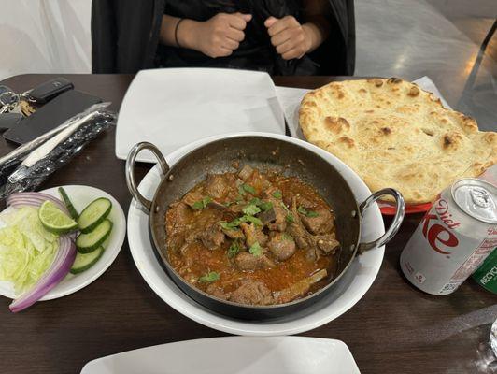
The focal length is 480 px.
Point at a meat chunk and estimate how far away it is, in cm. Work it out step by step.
Position in the image: (310, 238)
Edges: (291, 213), (328, 253)
Apparent span = √((328 − 291)² + (253 − 213)²) = 54 px
True span ≈ 5.6 cm
Depth = focal length × true span / apparent span = 480 × 5.6 / 54 = 49.8 cm
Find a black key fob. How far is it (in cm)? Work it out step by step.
Position in the image: (49, 90)
Edges: (29, 97), (70, 81)
Apparent span = √((70 − 29)² + (97 − 81)²) = 44 px
True span ≈ 6.6 cm
Depth = focal length × true span / apparent span = 480 × 6.6 / 44 = 72.0 cm
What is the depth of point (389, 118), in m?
0.678
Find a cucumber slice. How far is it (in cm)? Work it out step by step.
Position in the image: (93, 237)
Edges: (78, 251), (111, 223)
Apparent span = √((111 − 78)² + (251 − 223)²) = 43 px
True span ≈ 4.6 cm
Depth = focal length × true span / apparent span = 480 × 4.6 / 43 = 51.3 cm
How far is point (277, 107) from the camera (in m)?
0.712
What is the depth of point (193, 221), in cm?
51.8
